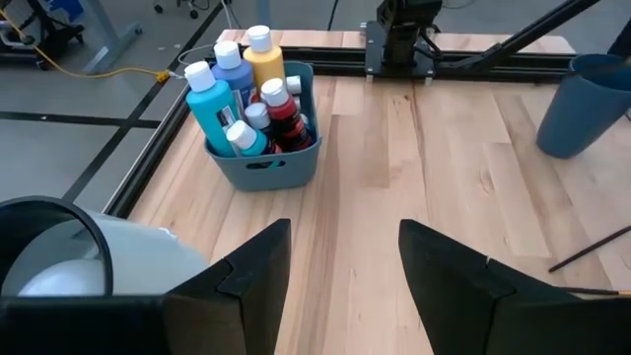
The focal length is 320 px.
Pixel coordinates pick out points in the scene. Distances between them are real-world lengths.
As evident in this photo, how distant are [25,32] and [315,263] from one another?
286.8 centimetres

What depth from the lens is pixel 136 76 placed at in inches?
87.88

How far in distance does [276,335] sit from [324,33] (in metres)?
0.72

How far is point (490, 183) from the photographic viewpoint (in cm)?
43.1

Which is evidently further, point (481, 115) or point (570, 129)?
point (481, 115)

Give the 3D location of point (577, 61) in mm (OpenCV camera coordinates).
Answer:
(331, -151, 402)

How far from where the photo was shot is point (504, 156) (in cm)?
46.4

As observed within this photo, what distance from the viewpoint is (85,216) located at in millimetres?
170

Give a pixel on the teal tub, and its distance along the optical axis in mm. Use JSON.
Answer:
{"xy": [262, 169], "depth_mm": 390}

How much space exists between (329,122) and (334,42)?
10.23 inches

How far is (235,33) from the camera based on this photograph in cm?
74.8

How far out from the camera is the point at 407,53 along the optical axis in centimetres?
56.6

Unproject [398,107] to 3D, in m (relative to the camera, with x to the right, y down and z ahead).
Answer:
(0.138, -0.124, 0.544)

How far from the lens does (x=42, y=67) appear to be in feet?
7.54

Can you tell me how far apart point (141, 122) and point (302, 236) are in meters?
1.87

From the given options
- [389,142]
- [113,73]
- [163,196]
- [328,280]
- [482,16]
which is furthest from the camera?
[482,16]

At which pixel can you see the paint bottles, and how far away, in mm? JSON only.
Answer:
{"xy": [242, 94], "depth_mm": 386}

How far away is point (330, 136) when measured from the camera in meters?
0.50

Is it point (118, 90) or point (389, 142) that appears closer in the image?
point (389, 142)
